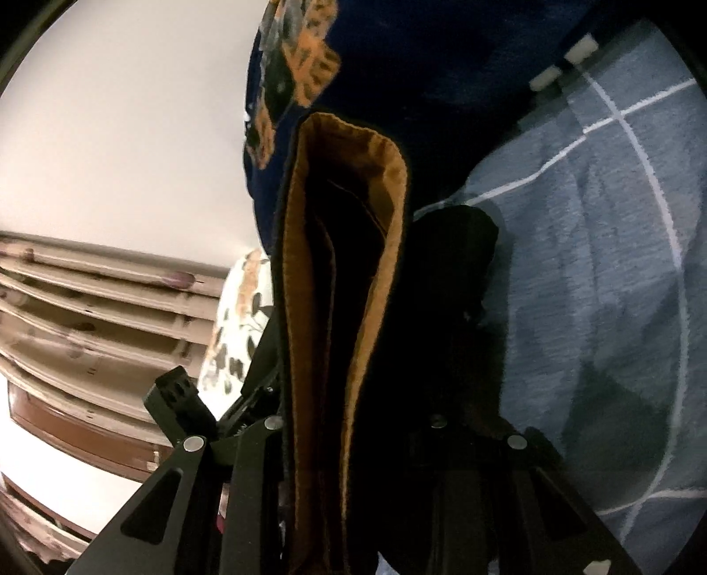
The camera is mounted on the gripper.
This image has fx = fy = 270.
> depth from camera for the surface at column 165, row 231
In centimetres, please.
65.7 centimetres.
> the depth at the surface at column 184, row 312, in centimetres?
82.3 centimetres.
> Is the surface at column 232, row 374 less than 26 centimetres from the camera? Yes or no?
No.
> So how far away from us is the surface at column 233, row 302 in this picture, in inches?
25.9 inches.
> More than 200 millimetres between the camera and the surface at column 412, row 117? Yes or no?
No.
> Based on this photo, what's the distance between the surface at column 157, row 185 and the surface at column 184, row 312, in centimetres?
50.4 centimetres.
